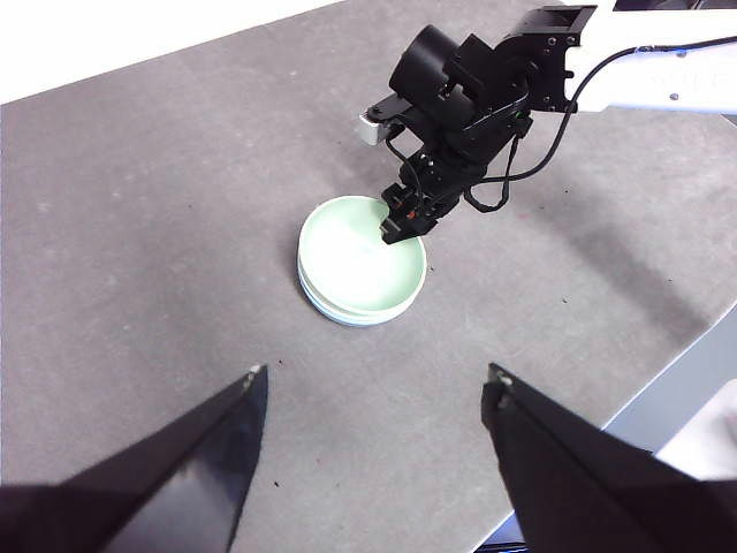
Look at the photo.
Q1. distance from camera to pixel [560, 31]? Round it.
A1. 39 centimeters

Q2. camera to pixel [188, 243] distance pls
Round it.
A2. 63 centimeters

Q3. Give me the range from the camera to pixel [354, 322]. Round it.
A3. 56 centimeters

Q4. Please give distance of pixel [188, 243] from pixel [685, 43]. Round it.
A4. 53 centimeters

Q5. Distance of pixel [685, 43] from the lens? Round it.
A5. 36 centimeters

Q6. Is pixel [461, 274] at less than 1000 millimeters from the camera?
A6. Yes

